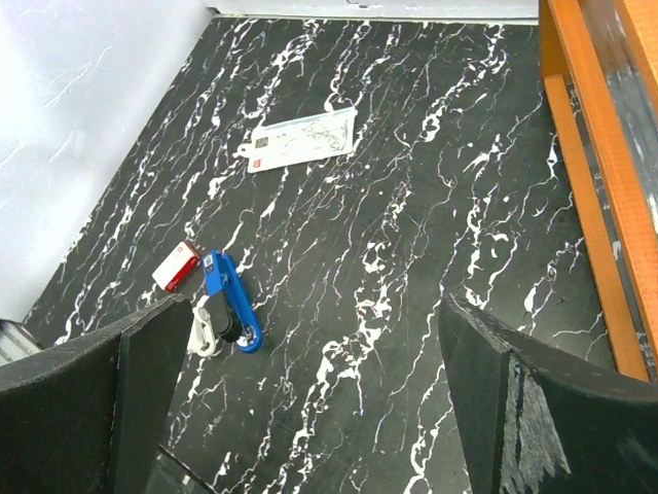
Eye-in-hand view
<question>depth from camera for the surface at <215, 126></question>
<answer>Approximately 77.9 centimeters.</answer>
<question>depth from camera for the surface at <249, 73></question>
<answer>Approximately 79.8 centimeters.</answer>
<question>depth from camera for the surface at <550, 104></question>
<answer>Approximately 50.8 centimeters.</answer>
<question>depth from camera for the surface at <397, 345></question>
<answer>Approximately 49.4 centimeters.</answer>
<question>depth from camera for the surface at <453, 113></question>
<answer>Approximately 58.3 centimeters.</answer>
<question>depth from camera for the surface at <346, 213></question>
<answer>Approximately 59.2 centimeters.</answer>
